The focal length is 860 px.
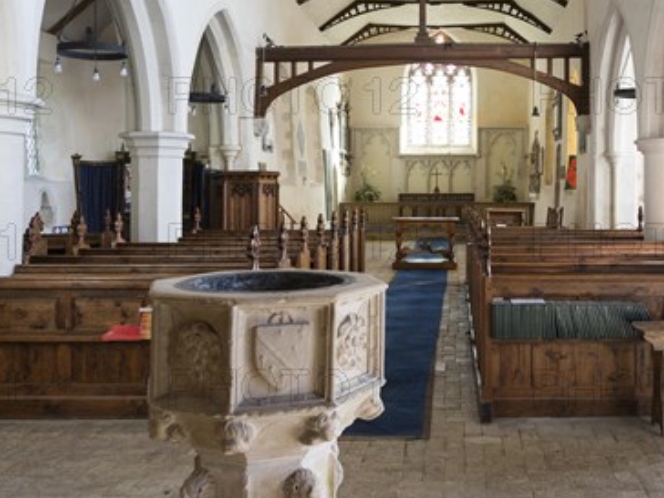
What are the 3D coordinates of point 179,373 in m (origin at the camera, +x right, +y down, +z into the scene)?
(-0.42, 0.34, 2.36)

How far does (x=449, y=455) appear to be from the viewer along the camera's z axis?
15.0 ft

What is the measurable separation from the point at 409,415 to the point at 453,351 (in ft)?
7.73

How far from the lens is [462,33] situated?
25.2 metres

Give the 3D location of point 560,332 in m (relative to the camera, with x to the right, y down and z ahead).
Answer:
(1.44, 0.53, 5.33)

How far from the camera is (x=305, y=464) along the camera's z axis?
8.18 feet

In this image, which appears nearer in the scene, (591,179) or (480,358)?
(480,358)

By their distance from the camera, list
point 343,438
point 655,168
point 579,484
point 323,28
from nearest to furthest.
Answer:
point 579,484, point 343,438, point 655,168, point 323,28

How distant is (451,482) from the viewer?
4.12 meters

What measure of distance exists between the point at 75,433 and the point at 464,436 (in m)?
2.30

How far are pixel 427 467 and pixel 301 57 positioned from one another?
38.1 ft

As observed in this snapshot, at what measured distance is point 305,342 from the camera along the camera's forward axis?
7.61ft

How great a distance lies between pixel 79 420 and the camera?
211 inches

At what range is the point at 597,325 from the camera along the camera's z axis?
531cm

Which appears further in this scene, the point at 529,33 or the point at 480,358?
the point at 529,33

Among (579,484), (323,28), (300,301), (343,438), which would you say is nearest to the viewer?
(300,301)

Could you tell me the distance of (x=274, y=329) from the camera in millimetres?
2267

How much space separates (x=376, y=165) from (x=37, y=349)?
2242 cm

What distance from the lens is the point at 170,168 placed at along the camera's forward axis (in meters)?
10.5

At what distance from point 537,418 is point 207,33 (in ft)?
33.1

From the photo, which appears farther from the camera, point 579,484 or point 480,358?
point 480,358

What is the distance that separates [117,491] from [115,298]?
1694 millimetres

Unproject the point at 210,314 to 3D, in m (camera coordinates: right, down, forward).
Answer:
(-0.32, 0.18, 2.28)
